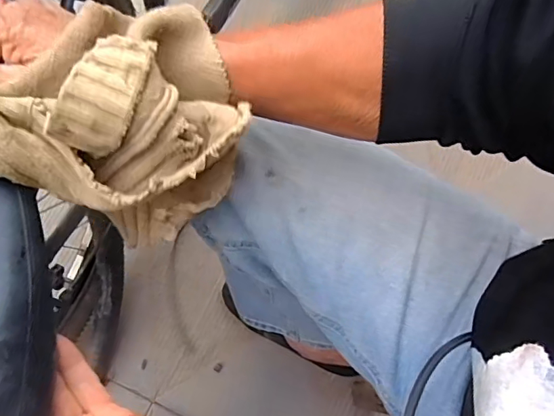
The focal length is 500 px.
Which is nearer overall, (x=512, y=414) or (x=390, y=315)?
(x=512, y=414)

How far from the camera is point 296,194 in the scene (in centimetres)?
42.4

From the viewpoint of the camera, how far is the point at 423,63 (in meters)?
0.33

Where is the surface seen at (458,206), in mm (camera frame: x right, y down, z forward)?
(151, 1, 432)

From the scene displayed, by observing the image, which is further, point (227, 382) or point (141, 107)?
point (227, 382)

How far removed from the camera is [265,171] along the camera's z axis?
422mm

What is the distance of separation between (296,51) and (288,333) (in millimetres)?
445

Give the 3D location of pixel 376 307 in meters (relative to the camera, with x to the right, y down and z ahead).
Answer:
(0.086, 0.088, 0.431)

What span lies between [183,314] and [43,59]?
22.69 inches

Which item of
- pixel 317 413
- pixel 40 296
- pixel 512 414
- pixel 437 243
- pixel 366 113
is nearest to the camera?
pixel 512 414

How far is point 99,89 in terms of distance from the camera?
268 mm

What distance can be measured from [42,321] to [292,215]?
0.23m

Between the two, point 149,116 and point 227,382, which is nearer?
point 149,116

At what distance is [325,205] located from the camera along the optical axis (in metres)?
0.42

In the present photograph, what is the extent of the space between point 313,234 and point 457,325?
0.467ft

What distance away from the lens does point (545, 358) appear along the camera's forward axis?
0.22m

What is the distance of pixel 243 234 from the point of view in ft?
1.46

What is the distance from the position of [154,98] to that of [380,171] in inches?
8.55

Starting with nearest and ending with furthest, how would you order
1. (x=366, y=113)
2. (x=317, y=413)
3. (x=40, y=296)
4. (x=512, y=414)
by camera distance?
(x=512, y=414)
(x=40, y=296)
(x=366, y=113)
(x=317, y=413)

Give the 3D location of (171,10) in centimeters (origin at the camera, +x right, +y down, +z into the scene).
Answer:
(-6.2, -11.3, 30.9)

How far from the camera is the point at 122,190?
1.032ft

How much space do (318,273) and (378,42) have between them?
197mm

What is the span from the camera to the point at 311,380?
768 mm
